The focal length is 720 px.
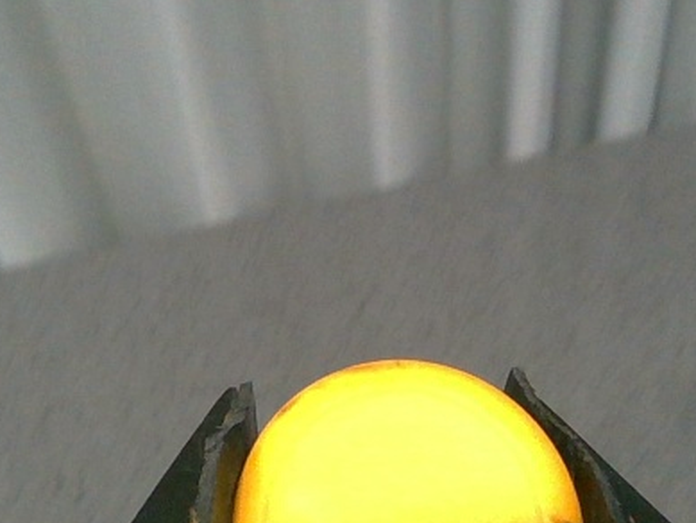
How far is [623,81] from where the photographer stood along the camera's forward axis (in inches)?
21.83

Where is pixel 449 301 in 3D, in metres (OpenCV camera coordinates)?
(0.062, 0.025, 0.443)

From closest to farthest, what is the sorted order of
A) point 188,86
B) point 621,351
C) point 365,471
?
point 365,471, point 621,351, point 188,86

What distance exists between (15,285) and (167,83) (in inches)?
7.02

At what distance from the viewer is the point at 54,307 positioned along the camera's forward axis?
46.7 cm

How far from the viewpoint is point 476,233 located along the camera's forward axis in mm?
499

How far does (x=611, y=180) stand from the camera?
54.5 centimetres

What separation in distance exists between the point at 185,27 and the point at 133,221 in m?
0.158

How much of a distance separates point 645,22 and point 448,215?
0.199m

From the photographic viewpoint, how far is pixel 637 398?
1.224 feet

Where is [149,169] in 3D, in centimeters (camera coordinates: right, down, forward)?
(-14.5, -6.7, 51.4)

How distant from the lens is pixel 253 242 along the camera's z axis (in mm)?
511

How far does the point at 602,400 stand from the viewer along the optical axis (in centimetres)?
37.4

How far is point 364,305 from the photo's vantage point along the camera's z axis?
0.447 metres

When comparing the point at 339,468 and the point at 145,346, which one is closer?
the point at 339,468

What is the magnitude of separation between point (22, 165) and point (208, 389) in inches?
8.86

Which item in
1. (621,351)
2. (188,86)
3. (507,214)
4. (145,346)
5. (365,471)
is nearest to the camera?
(365,471)

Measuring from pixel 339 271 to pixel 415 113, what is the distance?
14.7cm

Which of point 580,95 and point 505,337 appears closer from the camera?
point 505,337

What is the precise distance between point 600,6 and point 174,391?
409 mm

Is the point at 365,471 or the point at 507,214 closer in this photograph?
the point at 365,471

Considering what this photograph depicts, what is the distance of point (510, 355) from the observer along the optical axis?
403 mm

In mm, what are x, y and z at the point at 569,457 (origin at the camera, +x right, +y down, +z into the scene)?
(25, 22, 81)
